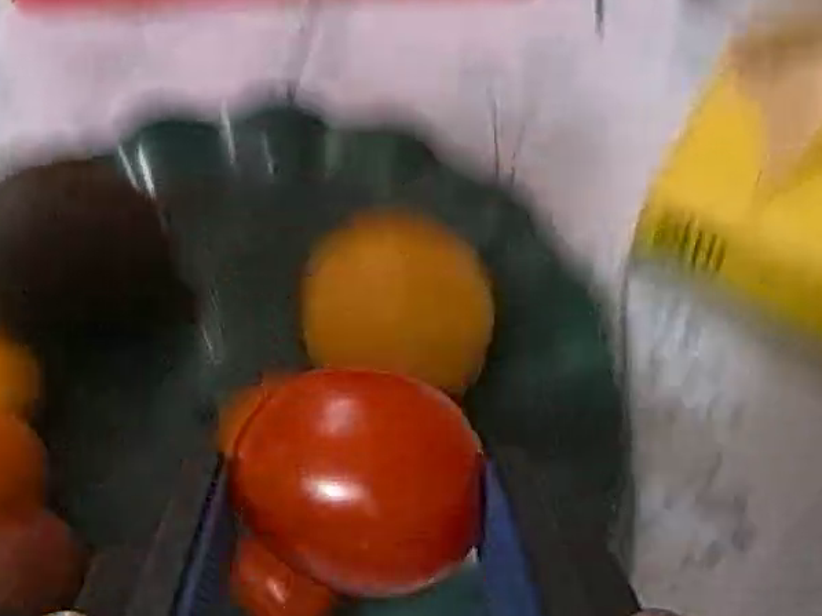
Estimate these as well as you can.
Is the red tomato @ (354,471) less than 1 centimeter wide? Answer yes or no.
No
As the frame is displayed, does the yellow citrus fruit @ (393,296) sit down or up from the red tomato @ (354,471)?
up
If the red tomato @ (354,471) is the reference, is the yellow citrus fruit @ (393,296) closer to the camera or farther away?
farther
